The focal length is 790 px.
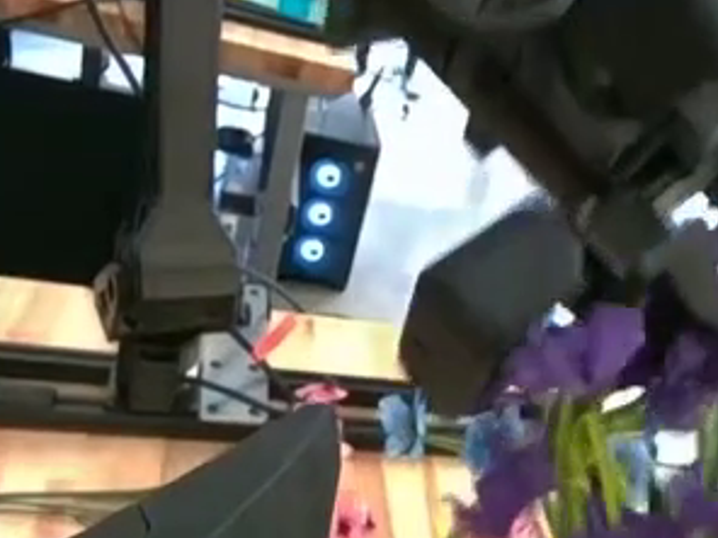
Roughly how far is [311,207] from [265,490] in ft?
7.099

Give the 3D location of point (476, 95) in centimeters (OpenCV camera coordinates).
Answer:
(3.6, -5.1, 23.4)

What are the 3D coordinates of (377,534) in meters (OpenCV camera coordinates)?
(0.014, 0.194, 0.575)

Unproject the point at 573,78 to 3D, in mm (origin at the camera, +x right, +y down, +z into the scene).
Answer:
(60, -53, 214)

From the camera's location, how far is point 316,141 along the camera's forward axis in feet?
7.044

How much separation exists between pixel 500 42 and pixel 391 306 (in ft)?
7.151

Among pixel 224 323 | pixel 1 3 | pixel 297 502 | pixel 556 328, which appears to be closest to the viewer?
pixel 297 502

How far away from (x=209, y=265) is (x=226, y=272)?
0.041 feet

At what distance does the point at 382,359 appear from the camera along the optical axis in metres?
0.749

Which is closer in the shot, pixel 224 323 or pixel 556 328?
pixel 556 328

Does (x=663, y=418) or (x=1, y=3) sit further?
(x=1, y=3)

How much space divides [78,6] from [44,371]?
3.481 ft

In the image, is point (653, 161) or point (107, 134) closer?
point (653, 161)

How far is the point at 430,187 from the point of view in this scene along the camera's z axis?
3269 mm

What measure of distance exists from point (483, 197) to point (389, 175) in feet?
1.327

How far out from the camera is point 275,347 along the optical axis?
734 millimetres

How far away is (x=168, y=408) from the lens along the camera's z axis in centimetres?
61.4

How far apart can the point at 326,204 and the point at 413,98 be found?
77.86 inches

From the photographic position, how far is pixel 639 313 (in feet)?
0.639

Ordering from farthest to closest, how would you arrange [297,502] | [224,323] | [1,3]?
[1,3]
[224,323]
[297,502]

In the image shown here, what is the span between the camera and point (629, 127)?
0.677 feet

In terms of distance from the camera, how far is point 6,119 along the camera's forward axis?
1537mm

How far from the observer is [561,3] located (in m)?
0.217
